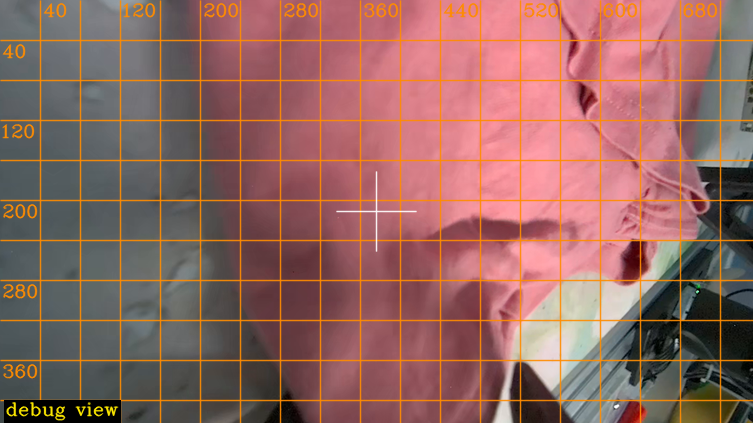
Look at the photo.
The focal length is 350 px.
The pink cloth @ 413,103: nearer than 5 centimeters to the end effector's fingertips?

No

